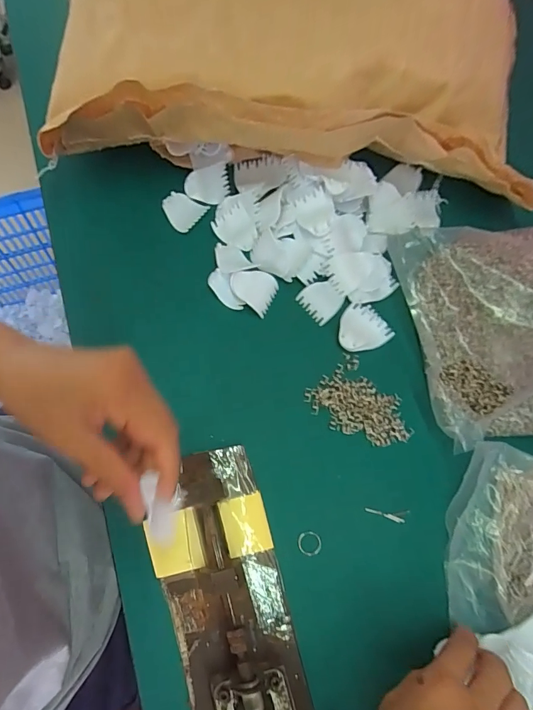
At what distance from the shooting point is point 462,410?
41.2cm

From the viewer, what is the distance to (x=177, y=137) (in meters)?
0.416

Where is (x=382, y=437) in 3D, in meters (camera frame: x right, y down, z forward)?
(0.105, 0.085, 0.390)

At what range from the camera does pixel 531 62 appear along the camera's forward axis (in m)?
0.692

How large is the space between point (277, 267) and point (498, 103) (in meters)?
0.283

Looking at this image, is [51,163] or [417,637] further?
[51,163]

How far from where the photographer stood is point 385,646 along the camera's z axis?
333 mm

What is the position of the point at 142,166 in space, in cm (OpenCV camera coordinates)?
(-14.0, -19.3, 44.7)

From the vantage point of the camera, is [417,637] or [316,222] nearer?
[417,637]

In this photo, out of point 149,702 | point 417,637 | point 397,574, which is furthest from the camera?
point 397,574

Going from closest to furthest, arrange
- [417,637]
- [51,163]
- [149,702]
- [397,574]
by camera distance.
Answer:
[149,702]
[417,637]
[397,574]
[51,163]

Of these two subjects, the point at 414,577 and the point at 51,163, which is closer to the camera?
the point at 414,577

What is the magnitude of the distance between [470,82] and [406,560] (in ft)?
1.518

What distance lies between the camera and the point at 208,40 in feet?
1.247

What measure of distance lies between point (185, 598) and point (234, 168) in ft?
1.464

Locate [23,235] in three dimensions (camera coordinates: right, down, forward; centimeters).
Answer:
(-55.3, -25.6, 86.3)

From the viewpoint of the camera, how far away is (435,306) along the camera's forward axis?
1.449 feet

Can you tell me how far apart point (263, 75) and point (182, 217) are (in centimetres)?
13.5

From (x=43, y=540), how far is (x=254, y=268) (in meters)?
0.343

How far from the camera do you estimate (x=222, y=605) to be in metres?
0.299

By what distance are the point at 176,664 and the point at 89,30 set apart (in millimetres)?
577

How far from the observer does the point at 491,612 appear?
1.112 ft

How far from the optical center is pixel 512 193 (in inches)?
18.73
